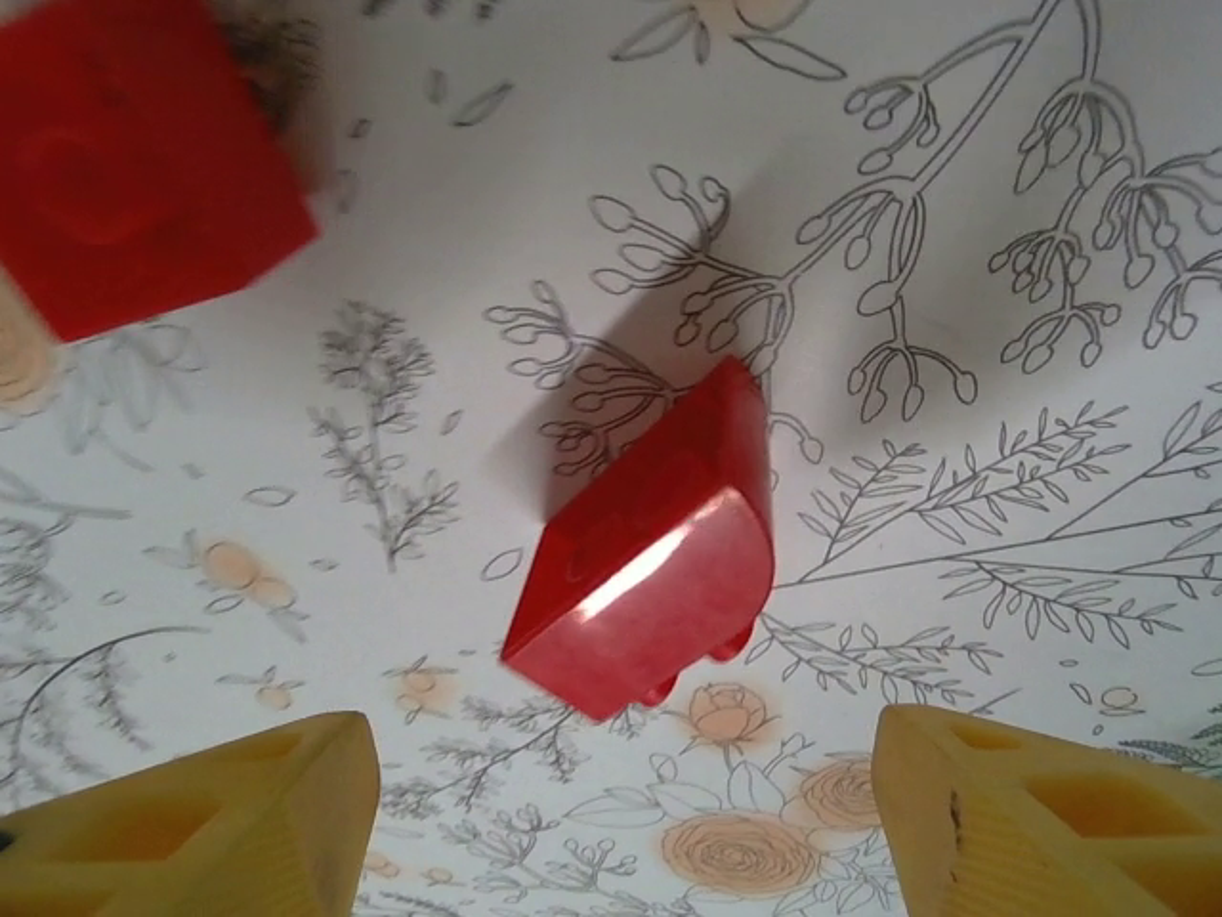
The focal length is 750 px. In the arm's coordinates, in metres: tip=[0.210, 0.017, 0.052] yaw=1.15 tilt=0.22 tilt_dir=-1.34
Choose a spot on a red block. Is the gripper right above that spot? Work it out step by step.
Red block: at (149, 195)
Going straight down, the gripper lands at: (640, 664)
Error right in the image ≈ -0.056 m
Error up in the image ≈ 0.061 m
Image right, in the arm's axes = (cos(yaw), sin(yaw)) = (cos(1.15), sin(1.15)) = (0.408, 0.913)
Image up, in the arm's axes = (-sin(yaw), cos(yaw)) = (-0.913, 0.408)
Move = error right × image right + error up × image up = -0.056 × (0.408, 0.913) + 0.061 × (-0.913, 0.408) = (-0.079, -0.026) m
Target = tip + move = (0.210, 0.017) + (-0.079, -0.026) = (0.131, -0.009) m
Distance to move = √((-0.079)² + (-0.026)²) = 0.083 m
Lined up (within 0.02 m)? 0.083 ≥ 0.02, so no
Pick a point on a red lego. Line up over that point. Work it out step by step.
Red lego: at (652, 572)
Going straight down, the gripper lands at: (640, 664)
Error right in the image ≈ 0.002 m
Error up in the image ≈ 0.017 m
Image right, in the arm's axes = (cos(yaw), sin(yaw)) = (cos(1.15), sin(1.15)) = (0.408, 0.913)
Image up, in the arm's axes = (-sin(yaw), cos(yaw)) = (-0.913, 0.408)
Move = error right × image right + error up × image up = 0.002 × (0.408, 0.913) + 0.017 × (-0.913, 0.408) = (-0.015, 0.009) m
Target = tip + move = (0.210, 0.017) + (-0.015, 0.009) = (0.195, 0.026) m
Distance to move = √((-0.015)² + 0.009²) = 0.017 m
Lined up before the move (within 0.02 m)? 0.017 < 0.02, so yes
